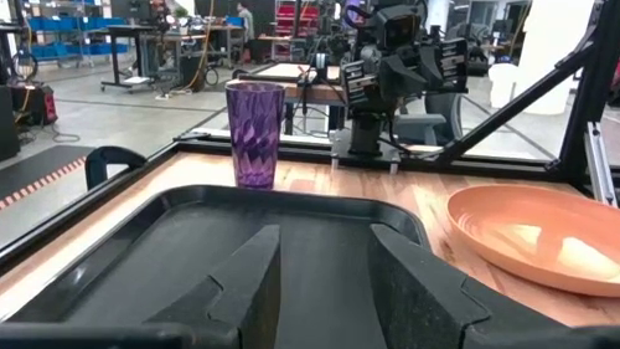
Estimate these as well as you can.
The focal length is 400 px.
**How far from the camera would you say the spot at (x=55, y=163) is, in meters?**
3.097 meters.

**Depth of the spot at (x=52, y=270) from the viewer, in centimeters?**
40.0 centimeters.

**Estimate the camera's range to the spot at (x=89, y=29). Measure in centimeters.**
518.6 centimeters.

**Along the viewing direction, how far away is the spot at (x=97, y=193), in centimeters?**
55.3 centimeters.

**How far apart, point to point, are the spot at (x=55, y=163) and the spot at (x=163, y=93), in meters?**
2.361 meters.

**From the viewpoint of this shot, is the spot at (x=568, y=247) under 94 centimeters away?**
Yes.

